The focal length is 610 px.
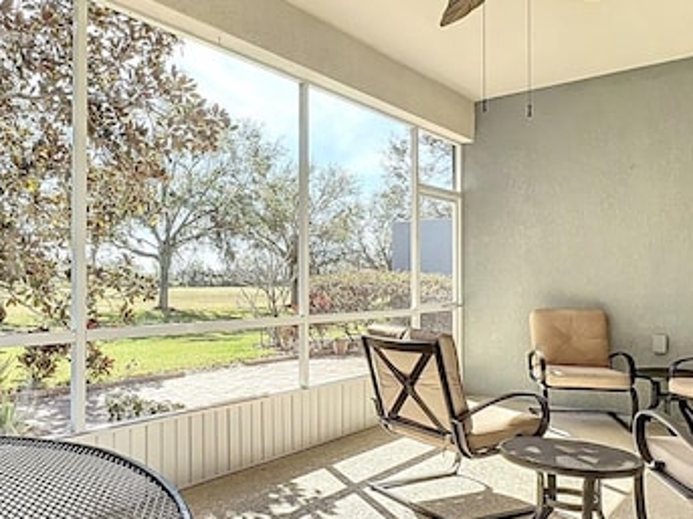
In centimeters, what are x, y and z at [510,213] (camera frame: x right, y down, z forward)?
(152, -43, 635)

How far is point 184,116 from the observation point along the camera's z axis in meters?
3.46

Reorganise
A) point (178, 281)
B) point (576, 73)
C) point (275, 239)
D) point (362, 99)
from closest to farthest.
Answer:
point (178, 281) → point (275, 239) → point (362, 99) → point (576, 73)

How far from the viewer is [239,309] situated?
3.85 m

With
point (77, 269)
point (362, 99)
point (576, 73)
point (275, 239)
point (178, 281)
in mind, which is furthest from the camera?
point (576, 73)

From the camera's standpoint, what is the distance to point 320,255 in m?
4.55

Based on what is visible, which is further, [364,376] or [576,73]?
[576,73]

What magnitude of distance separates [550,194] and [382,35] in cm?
242

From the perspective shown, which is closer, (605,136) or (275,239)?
(275,239)

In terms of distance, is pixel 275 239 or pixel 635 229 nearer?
pixel 275 239

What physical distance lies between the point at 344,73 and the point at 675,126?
9.57 feet

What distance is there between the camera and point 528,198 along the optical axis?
6.27m

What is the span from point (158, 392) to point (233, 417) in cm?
57

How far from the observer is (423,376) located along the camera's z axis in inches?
123

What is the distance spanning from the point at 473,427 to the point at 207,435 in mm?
1467

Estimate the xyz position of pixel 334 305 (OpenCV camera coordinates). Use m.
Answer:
(-0.12, 0.37, 4.71)

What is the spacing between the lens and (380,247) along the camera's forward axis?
5.34 meters

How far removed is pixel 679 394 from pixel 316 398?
258 centimetres

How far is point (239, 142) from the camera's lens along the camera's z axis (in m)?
3.86

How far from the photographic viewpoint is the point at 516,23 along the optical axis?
4.62m

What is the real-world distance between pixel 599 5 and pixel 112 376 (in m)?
3.89

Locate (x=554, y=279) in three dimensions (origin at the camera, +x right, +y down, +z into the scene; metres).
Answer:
(1.86, 0.21, 6.12)

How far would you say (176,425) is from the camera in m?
3.23
